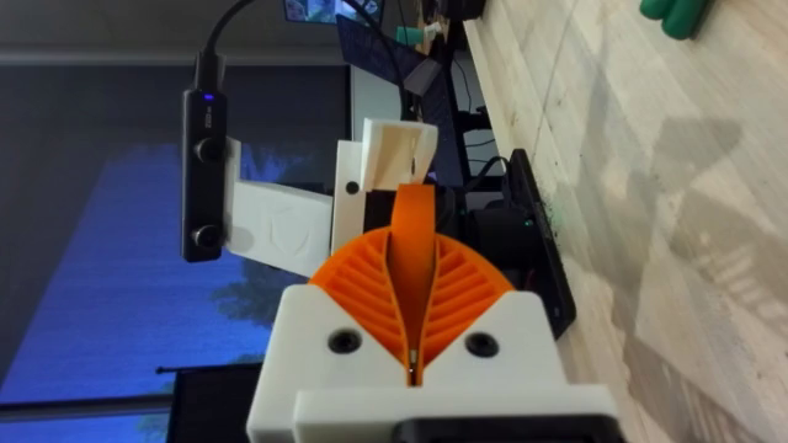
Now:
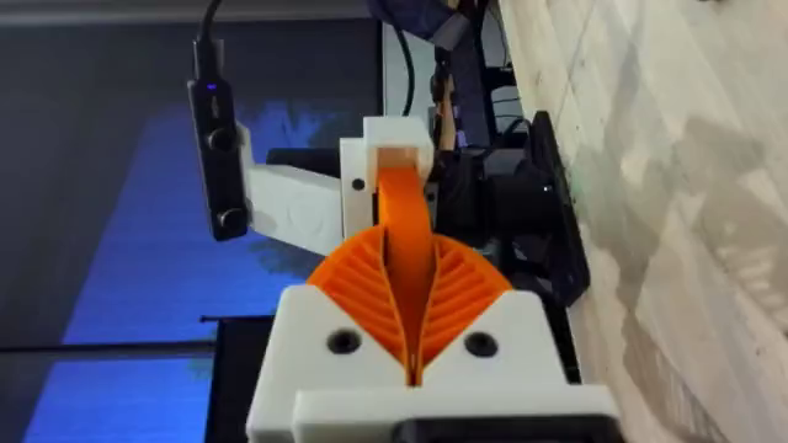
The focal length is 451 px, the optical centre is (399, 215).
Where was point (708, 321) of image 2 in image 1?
[704, 346]
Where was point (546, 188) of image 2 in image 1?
[527, 223]
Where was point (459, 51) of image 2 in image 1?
[430, 96]
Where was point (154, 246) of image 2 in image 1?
[109, 293]
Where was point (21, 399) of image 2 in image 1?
out of view
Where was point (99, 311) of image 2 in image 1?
[42, 365]
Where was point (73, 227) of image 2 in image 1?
[19, 273]
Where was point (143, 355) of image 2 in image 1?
[90, 412]
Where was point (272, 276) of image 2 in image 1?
[233, 323]
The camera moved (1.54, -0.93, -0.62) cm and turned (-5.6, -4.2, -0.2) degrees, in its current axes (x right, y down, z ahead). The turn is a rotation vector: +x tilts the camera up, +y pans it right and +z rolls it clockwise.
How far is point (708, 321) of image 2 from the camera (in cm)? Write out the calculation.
Same point in image 1: (704, 346)
Lens distortion: small
Without the rotation = (704, 346) rotated by (5.6, 4.2, 0.2) degrees = (746, 306)
Shift in x = 746 - 708 = 38 px
Pixels from centre = 746 - 399 = 347 px
Depth = (focal length * move right - pixels from centre * move ahead) / shift = (451 * 1.54 - 347 * (-0.62)) / 38 = (694.54 - (-215.14)) / 38 = 909.68 / 38 = 23.9 cm
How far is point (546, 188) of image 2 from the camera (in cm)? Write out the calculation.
Same point in image 1: (527, 223)
Lens distortion: small
Without the rotation = (527, 223) rotated by (5.6, 4.2, 0.2) degrees = (564, 179)
Shift in x = 564 - 546 = 18 px
Pixels from centre = 564 - 399 = 165 px
Depth = (focal length * move right - pixels from centre * move ahead) / shift = (451 * 1.54 - 165 * (-0.62)) / 18 = (694.54 - (-102.3)) / 18 = 796.84 / 18 = 44.3 cm
